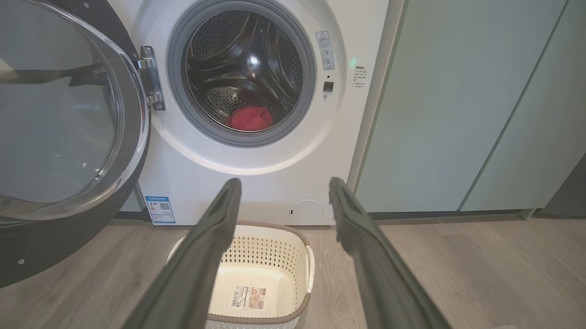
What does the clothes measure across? roughly 2.6 in
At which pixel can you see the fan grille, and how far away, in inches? can't see any fan grille
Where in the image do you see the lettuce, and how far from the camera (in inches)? lettuce not found
